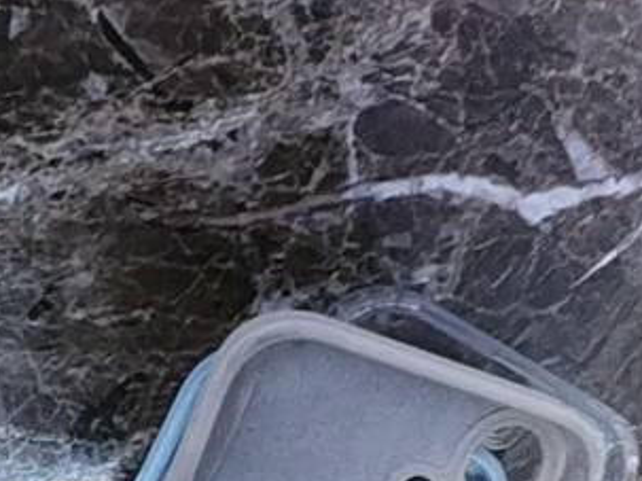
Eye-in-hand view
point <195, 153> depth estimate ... 0.139 m
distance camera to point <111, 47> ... 0.133 m
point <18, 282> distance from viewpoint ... 0.133 m
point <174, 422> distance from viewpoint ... 0.142 m
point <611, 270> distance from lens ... 0.163 m
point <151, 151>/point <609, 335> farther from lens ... point <609, 335>
